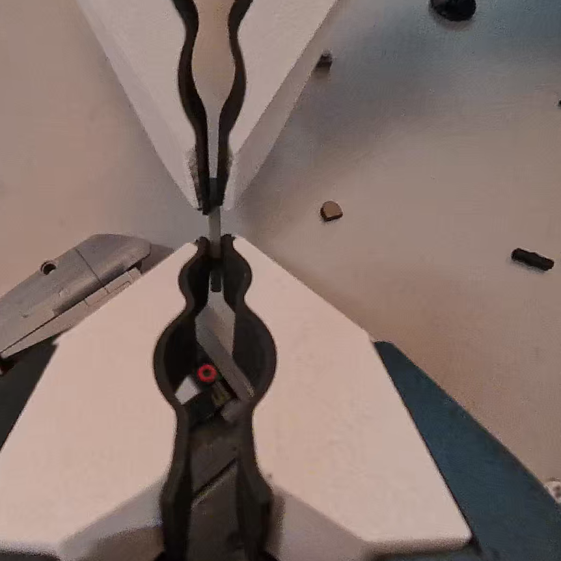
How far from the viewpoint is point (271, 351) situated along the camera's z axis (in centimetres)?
9.3

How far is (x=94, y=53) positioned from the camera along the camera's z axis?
236 millimetres

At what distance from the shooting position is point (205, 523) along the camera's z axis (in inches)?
6.20

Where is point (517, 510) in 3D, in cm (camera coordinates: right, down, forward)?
(2.9, 2.9, 7.0)

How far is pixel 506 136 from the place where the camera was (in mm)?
267

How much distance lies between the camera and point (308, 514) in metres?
0.066

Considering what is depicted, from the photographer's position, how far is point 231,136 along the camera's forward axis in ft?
0.421

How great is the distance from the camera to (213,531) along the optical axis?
0.158 m

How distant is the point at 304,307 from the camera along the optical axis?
10.6cm

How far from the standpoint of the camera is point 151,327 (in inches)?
3.79
